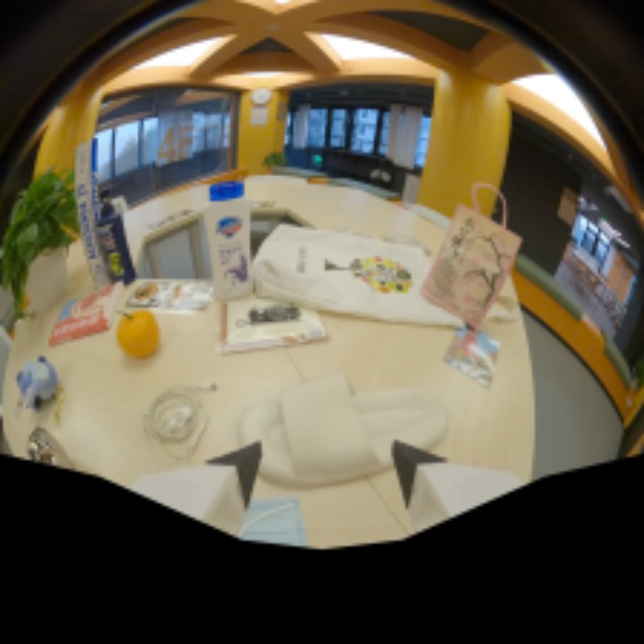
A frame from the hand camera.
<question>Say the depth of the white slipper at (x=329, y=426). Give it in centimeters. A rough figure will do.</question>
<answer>23 cm</answer>
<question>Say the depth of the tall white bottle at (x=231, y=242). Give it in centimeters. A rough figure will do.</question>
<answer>36 cm</answer>
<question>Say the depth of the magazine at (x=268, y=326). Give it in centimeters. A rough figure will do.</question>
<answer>38 cm</answer>
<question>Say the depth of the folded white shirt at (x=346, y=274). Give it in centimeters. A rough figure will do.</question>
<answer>51 cm</answer>
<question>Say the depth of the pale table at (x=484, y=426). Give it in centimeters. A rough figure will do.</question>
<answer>28 cm</answer>
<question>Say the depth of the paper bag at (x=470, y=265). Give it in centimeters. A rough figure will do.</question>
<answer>42 cm</answer>
